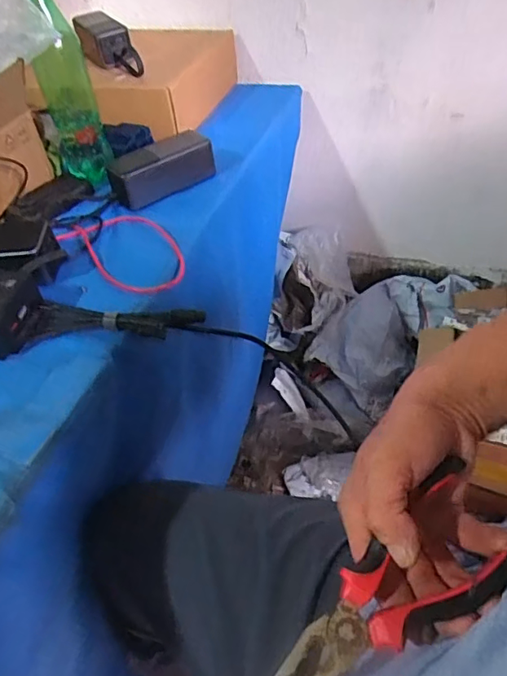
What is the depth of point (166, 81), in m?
0.809
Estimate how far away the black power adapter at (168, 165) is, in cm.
67.5
